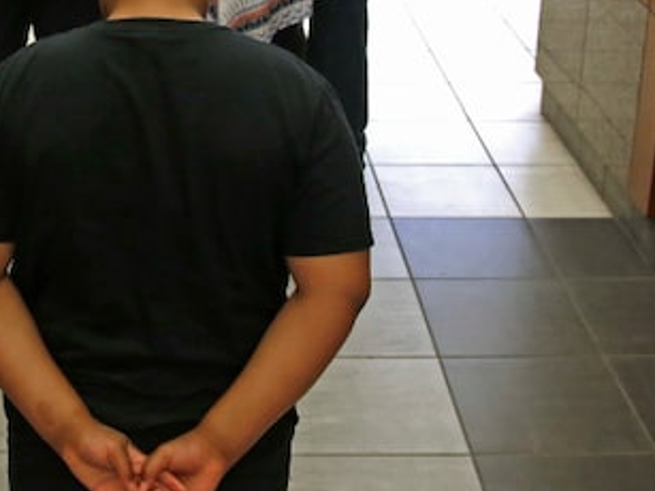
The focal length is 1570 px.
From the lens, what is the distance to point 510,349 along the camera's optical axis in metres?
4.22

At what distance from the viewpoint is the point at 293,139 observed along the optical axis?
5.90 feet

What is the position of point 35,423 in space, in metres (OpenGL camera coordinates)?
(-0.35, -0.21, -1.88)

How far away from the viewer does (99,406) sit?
75.4 inches

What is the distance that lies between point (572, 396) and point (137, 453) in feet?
7.38

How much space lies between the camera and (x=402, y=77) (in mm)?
6597

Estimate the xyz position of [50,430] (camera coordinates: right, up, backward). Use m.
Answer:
(-0.33, -0.22, -1.86)

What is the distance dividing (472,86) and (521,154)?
0.86m

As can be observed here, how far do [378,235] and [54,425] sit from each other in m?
3.13

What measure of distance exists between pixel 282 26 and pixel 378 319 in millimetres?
846

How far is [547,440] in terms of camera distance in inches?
148

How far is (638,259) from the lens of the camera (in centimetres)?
482

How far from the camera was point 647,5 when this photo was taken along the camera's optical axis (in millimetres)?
4746

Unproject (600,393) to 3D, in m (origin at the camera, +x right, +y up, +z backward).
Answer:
(0.67, -0.36, -3.99)

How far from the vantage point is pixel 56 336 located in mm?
1906

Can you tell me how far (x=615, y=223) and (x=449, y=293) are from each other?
2.67 feet

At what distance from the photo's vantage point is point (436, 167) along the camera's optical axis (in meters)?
5.55

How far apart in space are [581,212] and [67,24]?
5.89 ft
